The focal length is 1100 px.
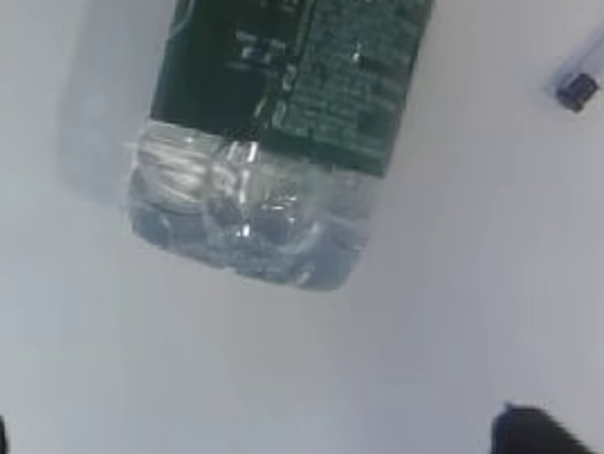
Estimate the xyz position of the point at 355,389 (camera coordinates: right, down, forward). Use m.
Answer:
(0.015, 0.045, 0.307)

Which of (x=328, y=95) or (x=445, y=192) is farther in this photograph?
(x=445, y=192)

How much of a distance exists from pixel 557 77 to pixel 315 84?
0.10 metres

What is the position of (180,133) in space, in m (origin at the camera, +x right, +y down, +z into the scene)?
(-0.027, -0.021, 0.246)

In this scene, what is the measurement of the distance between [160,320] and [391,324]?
2.50 inches

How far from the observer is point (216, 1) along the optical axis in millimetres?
245

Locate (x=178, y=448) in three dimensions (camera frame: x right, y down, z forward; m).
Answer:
(-0.034, 0.061, 0.302)

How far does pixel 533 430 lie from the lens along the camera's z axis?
0.382 ft

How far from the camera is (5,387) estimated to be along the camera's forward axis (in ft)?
0.97

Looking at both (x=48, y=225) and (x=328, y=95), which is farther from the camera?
(x=48, y=225)

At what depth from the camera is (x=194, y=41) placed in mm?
248

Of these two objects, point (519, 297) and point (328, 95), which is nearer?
point (328, 95)

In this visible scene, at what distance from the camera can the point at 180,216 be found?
0.25m

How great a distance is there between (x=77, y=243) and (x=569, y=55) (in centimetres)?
14.3

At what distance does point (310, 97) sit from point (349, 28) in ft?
0.06

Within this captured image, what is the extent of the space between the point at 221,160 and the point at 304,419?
0.312ft

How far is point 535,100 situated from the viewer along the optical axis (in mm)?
307

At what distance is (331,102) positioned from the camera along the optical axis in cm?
24.1

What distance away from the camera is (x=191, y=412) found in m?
0.30

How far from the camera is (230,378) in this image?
30.2 centimetres

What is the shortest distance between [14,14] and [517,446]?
0.21m
